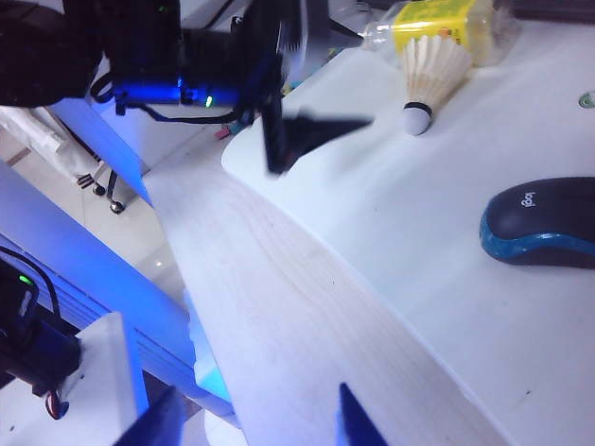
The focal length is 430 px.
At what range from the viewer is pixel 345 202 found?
0.40m

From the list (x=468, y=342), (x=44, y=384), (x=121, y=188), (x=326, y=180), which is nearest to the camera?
(x=468, y=342)

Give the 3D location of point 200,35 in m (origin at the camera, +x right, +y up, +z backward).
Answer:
(-0.069, 0.133, -0.307)

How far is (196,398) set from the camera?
1.11m

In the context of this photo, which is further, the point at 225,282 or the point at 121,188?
the point at 121,188

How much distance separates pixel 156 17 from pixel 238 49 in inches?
2.32

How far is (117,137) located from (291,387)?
0.54 m

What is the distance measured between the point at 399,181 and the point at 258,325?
19.6 cm

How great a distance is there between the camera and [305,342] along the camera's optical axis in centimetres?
39.0

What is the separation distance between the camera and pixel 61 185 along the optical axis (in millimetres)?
3355

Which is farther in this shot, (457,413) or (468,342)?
(457,413)

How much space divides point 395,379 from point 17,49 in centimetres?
34.2

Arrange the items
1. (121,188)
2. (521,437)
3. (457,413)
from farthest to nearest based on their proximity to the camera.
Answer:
(121,188)
(457,413)
(521,437)

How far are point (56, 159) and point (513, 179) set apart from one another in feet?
7.82

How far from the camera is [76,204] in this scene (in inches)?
117.94

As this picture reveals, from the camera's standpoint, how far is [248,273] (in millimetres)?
488

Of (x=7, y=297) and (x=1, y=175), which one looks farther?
(x=1, y=175)

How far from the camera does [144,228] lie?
2.34 metres

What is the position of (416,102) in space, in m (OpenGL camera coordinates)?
(0.111, 0.112, -0.400)

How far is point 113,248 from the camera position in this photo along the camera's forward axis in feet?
7.78

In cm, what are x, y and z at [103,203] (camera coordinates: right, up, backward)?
(-125.1, 12.5, -280.2)

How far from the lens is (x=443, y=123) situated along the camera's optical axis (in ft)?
1.32

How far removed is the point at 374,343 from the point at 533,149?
0.648ft
